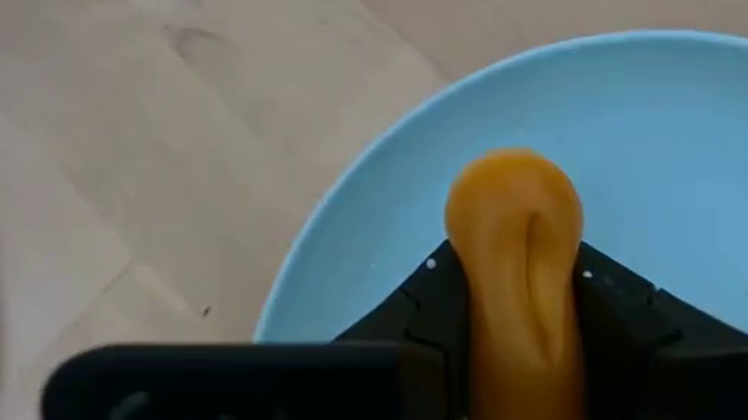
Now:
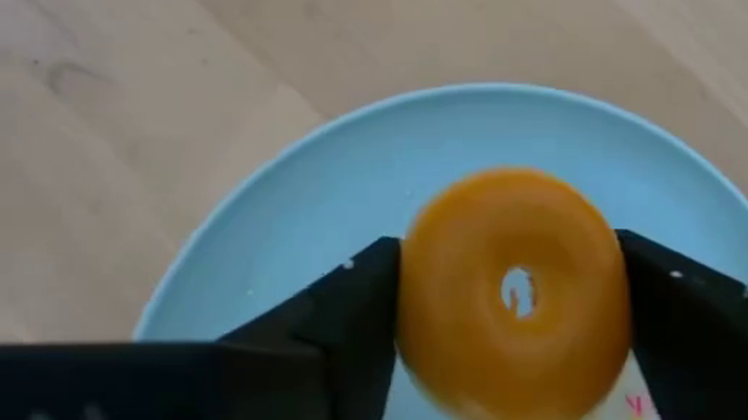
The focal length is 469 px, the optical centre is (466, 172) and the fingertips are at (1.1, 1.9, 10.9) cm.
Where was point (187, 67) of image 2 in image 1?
[305, 28]
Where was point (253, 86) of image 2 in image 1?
[373, 46]
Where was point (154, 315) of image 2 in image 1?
[282, 290]
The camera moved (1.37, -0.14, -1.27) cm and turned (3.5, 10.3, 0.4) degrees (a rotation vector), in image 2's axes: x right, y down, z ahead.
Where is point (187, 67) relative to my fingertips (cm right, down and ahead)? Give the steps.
Same point in image 1: (305, 28)
Lens distortion: small, but there's too little parallax to triangulate reliably
Estimated depth ≈ 13.8 cm
Right of the camera = (x − centre x) × depth / focal length = (187 − 466) × 13.8 / 469 = -8.2 cm
Down from the camera = (y − centre y) × depth / focal length = (67 − 172) × 13.8 / 469 = -3.1 cm
Offset = (right, down, depth) − fingertips = (-8.2, -3.1, 13.8) − (1.1, 1.9, 10.9) = (-9.3, -5.0, 2.9) cm
Would closing now pinch that exact spot? no
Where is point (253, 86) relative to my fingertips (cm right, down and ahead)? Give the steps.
Same point in image 1: (373, 46)
Lens distortion: small
Corrected for the turn = (373, 46) rotated by (-3.5, -10.3, -0.4) degrees = (282, 71)
Disparity in x = 282 − 253 = 29 px
Pixels from centre = 282 − 466 = -184 px
Depth = (focal length × move right − pixels from centre × move ahead) / disparity = (469 × 1.37 − (-184) × (-1.27)) / 29 = (642.53 − 233.68) / 29 = 408.85 / 29 = 14.1 cm
Right of the camera = (x − centre x) × depth / focal length = (253 − 466) × 14.1 / 469 = -6.4 cm
Down from the camera = (y − centre y) × depth / focal length = (86 − 172) × 14.1 / 469 = -2.6 cm
Offset = (right, down, depth) − fingertips = (-6.4, -2.6, 14.1) − (1.1, 1.9, 10.9) = (-7.5, -4.5, 3.2) cm
Would closing now pinch that exact spot? no
